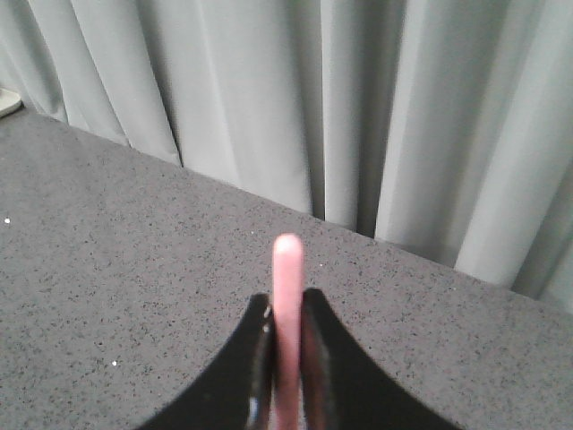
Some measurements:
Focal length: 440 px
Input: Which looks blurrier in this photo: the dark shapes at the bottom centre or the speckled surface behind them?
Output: The dark shapes
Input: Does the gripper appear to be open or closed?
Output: It appears closed, with its dark fingers together at the bottom centre.
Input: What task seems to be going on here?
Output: A slender pink object seems to be being held or moved over a speckled grey surface.
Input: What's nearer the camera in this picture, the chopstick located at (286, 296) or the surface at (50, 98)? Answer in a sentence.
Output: Of the surface at (50, 98) and the chopstick located at (286, 296), the one nearer the lens is the chopstick located at (286, 296).
